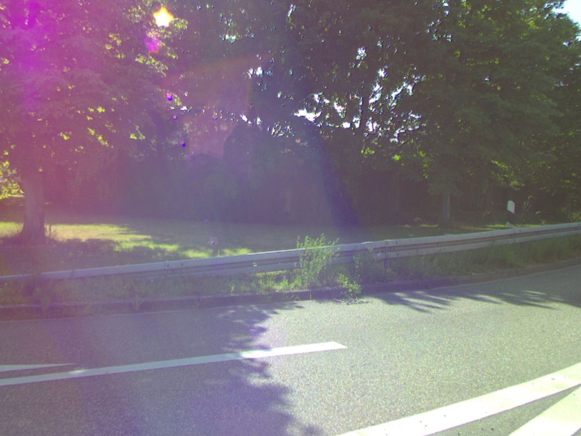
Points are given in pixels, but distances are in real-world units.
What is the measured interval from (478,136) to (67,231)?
13.4 m

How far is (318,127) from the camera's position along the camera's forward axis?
727 inches

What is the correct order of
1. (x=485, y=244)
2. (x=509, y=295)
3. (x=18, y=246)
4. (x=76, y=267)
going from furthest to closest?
(x=485, y=244) → (x=18, y=246) → (x=509, y=295) → (x=76, y=267)

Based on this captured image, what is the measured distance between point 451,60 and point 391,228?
545 centimetres

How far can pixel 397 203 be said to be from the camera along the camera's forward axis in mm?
25037

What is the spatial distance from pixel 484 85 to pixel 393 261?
12016 millimetres

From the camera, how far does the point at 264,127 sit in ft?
62.7

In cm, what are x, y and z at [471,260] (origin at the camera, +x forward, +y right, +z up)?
(1098, 331, -74)

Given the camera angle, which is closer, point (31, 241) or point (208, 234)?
point (31, 241)

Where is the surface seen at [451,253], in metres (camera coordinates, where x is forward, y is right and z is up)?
(11.29, 3.05, -0.64)

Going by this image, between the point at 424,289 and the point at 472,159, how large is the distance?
1432cm

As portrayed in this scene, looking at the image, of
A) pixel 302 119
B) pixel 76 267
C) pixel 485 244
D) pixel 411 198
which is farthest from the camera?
pixel 411 198

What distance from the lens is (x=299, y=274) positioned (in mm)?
8542

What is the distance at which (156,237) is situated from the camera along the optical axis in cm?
1306

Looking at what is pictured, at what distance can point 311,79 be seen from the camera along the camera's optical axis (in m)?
19.8

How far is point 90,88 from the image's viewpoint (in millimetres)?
9058

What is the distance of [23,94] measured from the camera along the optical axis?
1003 centimetres

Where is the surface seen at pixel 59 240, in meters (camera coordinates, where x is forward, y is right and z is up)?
(11.17, -5.03, -0.49)

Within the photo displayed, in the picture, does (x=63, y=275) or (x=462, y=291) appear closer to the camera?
(x=63, y=275)

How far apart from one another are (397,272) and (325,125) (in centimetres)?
921

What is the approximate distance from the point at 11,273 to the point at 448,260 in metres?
7.66

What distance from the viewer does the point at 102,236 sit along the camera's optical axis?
12.8 meters

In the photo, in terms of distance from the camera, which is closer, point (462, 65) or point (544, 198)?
point (462, 65)
